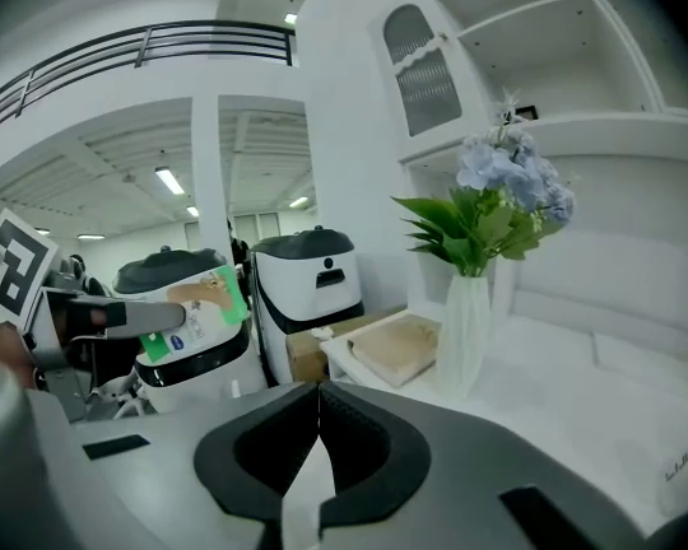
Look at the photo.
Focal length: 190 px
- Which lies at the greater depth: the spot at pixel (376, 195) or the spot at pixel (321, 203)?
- The spot at pixel (321, 203)
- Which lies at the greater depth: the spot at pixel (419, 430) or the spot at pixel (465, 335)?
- The spot at pixel (465, 335)
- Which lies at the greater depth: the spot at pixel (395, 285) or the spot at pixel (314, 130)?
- The spot at pixel (314, 130)
